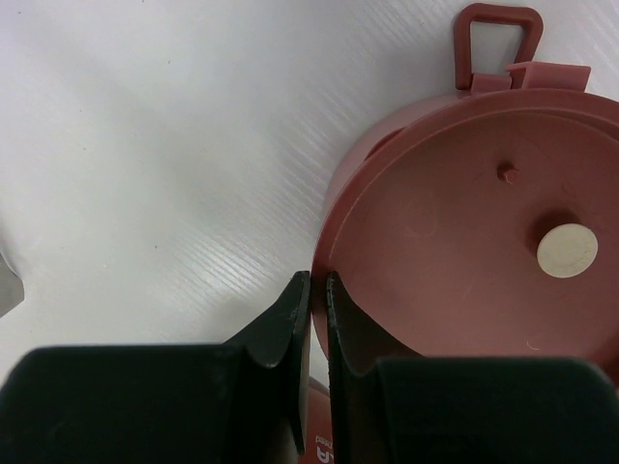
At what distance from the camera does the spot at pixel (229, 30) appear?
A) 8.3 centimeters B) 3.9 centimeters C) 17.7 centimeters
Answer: C
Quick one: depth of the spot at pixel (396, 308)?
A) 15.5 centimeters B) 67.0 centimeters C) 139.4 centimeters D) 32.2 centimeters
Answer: A
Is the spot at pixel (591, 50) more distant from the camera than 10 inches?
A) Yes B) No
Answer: B
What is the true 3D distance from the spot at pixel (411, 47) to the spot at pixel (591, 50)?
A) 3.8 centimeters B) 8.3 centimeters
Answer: B
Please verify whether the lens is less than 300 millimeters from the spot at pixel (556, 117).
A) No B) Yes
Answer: B
